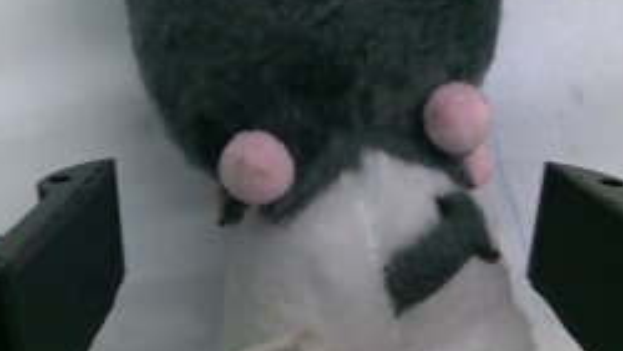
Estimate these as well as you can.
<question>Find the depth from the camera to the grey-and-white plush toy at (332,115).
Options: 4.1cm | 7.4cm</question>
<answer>7.4cm</answer>
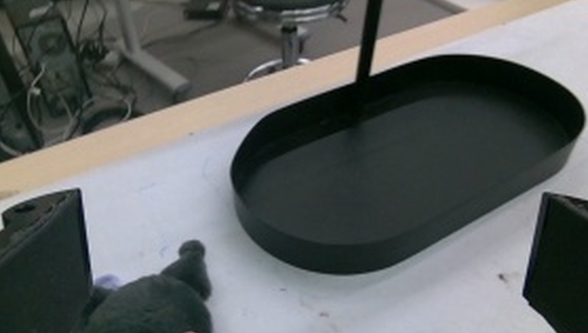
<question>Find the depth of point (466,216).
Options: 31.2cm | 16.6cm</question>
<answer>31.2cm</answer>
